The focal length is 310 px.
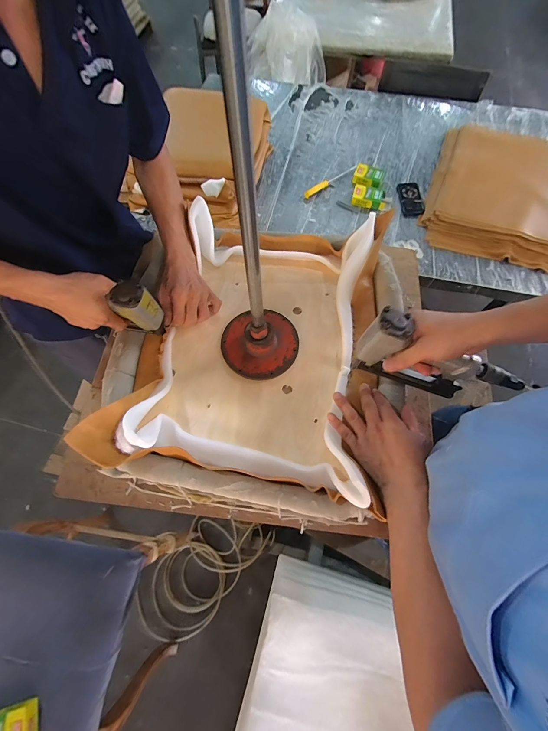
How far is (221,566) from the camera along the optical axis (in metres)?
1.292

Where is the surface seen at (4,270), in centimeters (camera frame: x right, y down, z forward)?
(-36.5, -12.9, 41.5)

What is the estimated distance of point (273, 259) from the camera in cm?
68.1

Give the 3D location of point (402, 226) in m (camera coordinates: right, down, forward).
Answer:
(0.482, -0.521, 1.148)

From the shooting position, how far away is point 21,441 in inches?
60.52

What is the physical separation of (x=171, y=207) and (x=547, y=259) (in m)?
1.240

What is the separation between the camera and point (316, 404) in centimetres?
55.1

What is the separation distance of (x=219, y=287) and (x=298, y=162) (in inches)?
38.11

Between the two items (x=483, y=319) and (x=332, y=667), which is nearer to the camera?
(x=483, y=319)

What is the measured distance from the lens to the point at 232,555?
1.387 metres

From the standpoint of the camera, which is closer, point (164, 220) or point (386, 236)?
point (164, 220)

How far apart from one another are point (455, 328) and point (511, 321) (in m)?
0.058

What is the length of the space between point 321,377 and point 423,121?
1.542m

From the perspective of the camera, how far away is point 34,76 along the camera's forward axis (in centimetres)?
33.9

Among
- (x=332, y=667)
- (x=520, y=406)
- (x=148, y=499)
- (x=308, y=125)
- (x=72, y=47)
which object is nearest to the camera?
(x=520, y=406)

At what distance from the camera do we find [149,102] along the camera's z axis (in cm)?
50.4

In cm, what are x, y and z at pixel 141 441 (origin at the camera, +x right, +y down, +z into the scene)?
(-18.9, 10.9, 43.9)

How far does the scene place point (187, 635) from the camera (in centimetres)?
128.9

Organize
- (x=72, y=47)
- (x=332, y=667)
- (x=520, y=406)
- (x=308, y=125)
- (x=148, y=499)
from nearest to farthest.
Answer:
(x=520, y=406) → (x=72, y=47) → (x=148, y=499) → (x=332, y=667) → (x=308, y=125)

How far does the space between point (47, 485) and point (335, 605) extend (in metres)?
1.433

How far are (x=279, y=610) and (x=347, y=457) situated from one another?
0.787 m

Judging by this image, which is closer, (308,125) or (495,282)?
(495,282)

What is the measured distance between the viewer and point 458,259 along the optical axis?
1.086 metres
